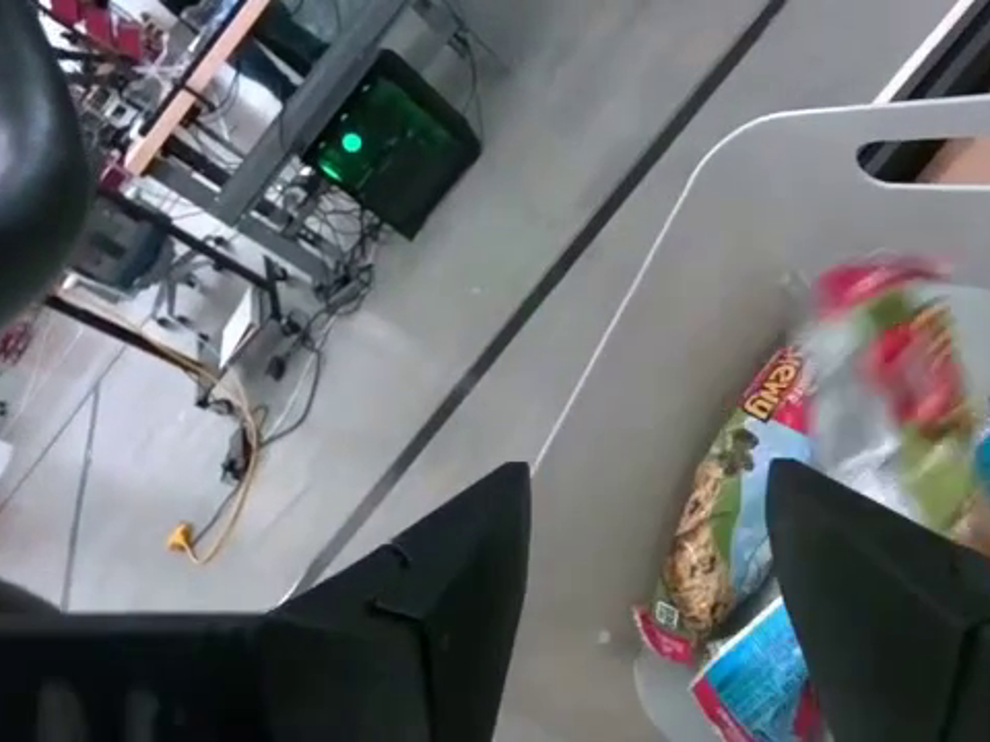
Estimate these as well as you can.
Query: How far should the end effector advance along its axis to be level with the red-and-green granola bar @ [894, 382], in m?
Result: 0.050 m
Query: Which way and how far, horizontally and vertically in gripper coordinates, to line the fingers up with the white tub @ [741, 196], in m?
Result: 0.038 m right and 0.036 m up
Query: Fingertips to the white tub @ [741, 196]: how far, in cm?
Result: 14.1 cm
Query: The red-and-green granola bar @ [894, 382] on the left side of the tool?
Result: no
